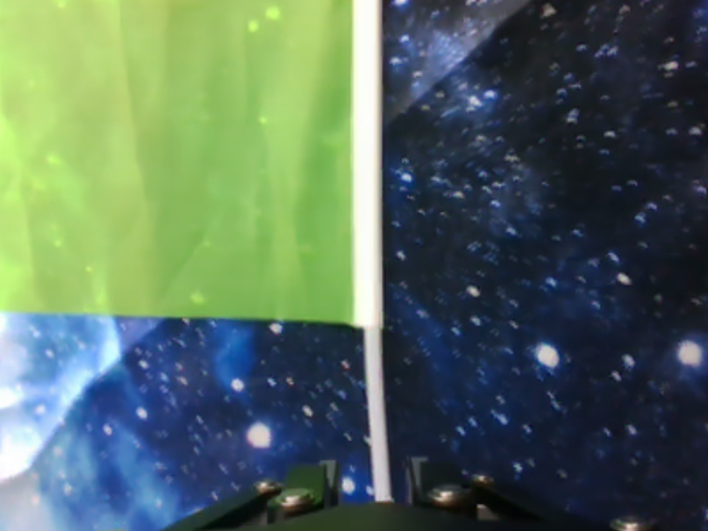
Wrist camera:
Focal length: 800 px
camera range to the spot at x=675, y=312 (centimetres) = 29.9
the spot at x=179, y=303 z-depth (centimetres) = 30.5
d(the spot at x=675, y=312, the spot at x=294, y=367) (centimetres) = 14.6
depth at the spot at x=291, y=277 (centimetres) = 30.3
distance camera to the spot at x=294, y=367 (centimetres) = 30.5
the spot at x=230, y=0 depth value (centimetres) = 29.9
